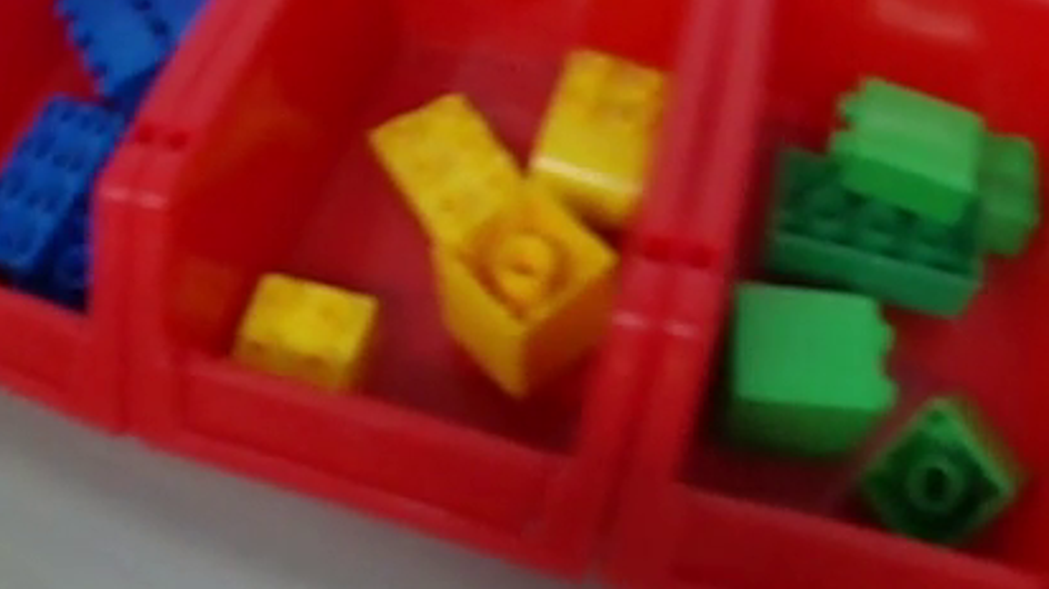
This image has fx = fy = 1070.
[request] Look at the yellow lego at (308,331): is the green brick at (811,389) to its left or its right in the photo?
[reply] Right
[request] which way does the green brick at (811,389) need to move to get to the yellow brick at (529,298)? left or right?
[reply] Left
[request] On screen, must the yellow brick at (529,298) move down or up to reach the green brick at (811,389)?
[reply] Down
